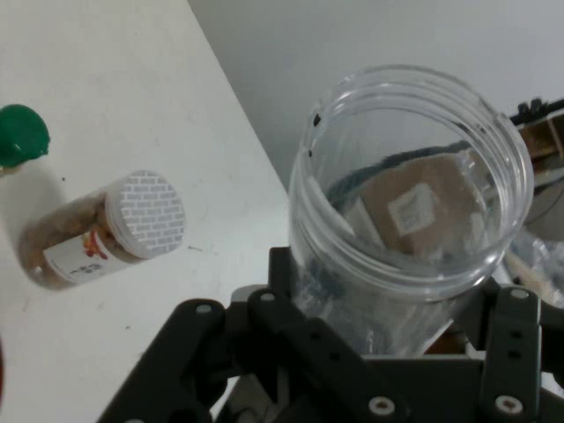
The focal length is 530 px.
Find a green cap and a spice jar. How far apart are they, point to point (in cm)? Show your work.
Green cap: pixel (20, 133), depth ≈ 33.5 cm
Spice jar: pixel (106, 233), depth ≈ 37.3 cm
Offset in the image plane ≈ 7.6 cm
Depth offset = 37.3 - 33.5 = 3.8 cm
Total distance = sqrt(offset in the image plane^2 + depth offset^2) = sqrt(7.6^2 + 3.8^2) = 8.5 cm
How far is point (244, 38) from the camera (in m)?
1.022
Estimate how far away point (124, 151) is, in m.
0.554
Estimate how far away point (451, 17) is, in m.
0.910
